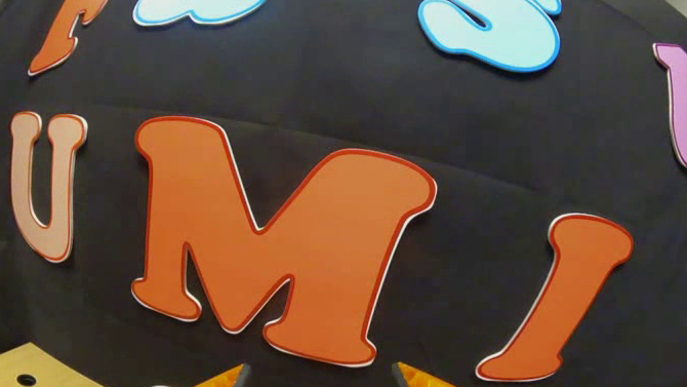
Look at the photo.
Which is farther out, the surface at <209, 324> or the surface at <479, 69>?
The surface at <209, 324>
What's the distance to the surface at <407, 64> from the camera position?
33.4 cm
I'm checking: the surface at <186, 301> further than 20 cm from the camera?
Yes
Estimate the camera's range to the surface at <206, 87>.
35.1 cm
